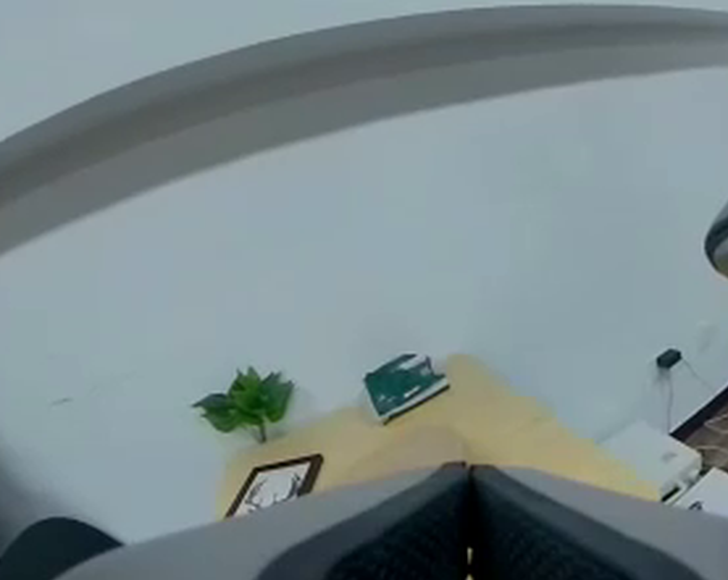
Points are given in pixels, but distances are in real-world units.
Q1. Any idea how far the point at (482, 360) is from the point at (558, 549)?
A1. 944 mm

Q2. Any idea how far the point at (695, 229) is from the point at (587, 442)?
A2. 1026 mm

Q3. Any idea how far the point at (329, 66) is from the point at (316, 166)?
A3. 229 mm

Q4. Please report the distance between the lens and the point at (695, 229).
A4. 1013 mm

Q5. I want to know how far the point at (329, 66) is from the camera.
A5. 825 mm

